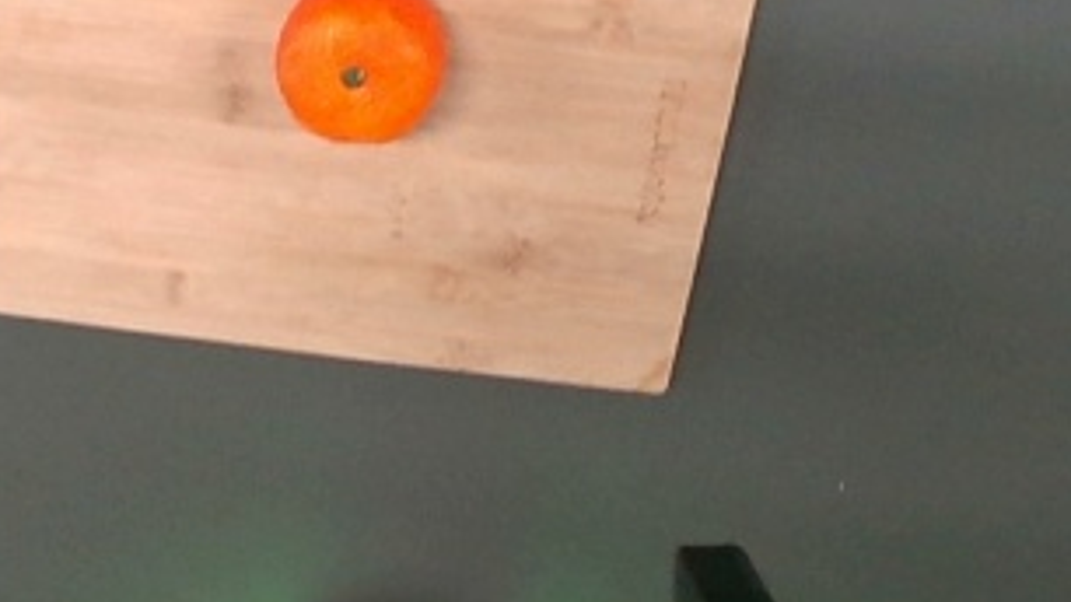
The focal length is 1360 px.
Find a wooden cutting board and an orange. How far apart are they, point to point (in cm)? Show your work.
Wooden cutting board: at (516, 239), depth ≈ 60.7 cm
Orange: at (362, 40), depth ≈ 51.7 cm
Difference in the image plane ≈ 10.8 cm
Depth difference = 60.7 - 51.7 = 9.0 cm
Straight-line distance = √(difference in the image plane² + depth difference²) = √(10.8² + 9.0²) = 14.1 cm
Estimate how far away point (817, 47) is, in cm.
58.3
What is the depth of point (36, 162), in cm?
60.4
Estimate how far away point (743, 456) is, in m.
0.657
